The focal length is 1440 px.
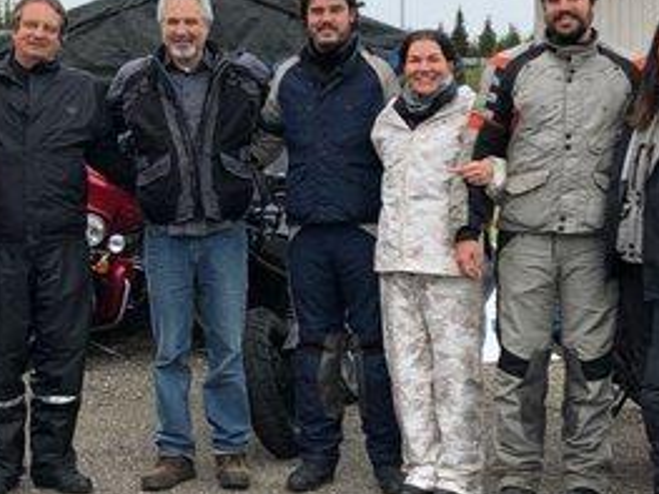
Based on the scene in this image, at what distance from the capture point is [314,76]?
5.71 m

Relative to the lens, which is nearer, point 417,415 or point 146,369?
point 417,415

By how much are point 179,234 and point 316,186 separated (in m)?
0.58

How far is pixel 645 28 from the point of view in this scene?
980 cm

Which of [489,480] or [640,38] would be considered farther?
[640,38]

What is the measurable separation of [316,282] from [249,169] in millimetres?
524

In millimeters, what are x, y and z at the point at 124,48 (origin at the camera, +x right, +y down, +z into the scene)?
(-1403, -1353, 9710)

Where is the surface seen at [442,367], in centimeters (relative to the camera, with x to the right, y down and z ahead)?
(43, 46, 556)

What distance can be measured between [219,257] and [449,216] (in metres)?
0.95

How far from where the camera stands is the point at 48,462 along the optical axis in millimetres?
5716

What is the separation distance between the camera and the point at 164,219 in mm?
5635

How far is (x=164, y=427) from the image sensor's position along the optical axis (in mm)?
5872

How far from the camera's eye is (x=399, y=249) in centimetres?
548

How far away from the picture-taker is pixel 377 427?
5800 mm

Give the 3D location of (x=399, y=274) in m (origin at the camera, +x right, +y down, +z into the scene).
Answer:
(0.27, 0.10, 5.55)

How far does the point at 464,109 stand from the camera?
18.1 feet

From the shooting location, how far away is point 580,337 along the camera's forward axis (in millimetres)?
5322

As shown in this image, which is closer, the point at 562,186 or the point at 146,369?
the point at 562,186

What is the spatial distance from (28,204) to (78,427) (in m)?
1.84

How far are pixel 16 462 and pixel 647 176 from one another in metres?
2.67

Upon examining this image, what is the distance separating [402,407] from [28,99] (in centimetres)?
188
